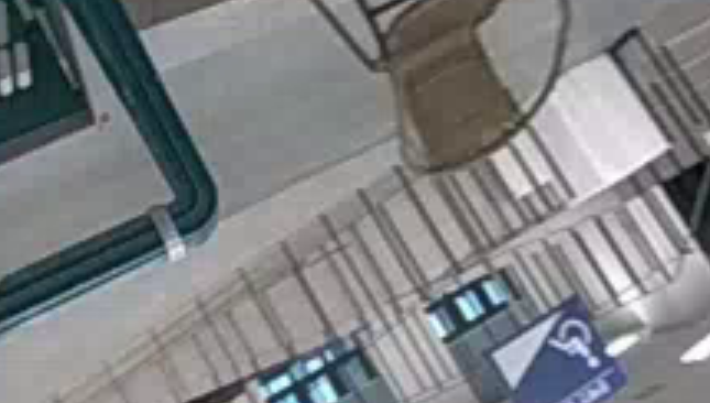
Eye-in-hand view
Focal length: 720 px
**Question:** What's the range from the camera to the surface at x=487, y=94? Use a full sentence.
**Answer:** The distance between the lens and the surface at x=487, y=94 is 2.21m.

**Question:** Depth of the surface at x=622, y=137 from the viewer? Use a full sentence.
**Answer:** Relative to the camera, the surface at x=622, y=137 sits at a depth of 5.31m.

**Question:** what depth is the surface at x=622, y=239 at
Use a full sentence.
**Answer:** The surface at x=622, y=239 lies at roughly 6.61m from the camera.

**Question:** depth of the surface at x=288, y=34
Use a full sentence.
**Answer:** The camera is separated from the surface at x=288, y=34 by 2.50m.

**Question:** What's the camera-distance offset of the surface at x=662, y=77 beyond the surface at x=447, y=31? Use a full sentence.
**Answer:** Seen from the camera, the surface at x=662, y=77 lies further off than the surface at x=447, y=31 by about 3.59m.

**Question:** Estimate depth: the surface at x=288, y=295. Use a full sentence.
**Answer:** The distance between the camera and the surface at x=288, y=295 comes out to 5.01m.

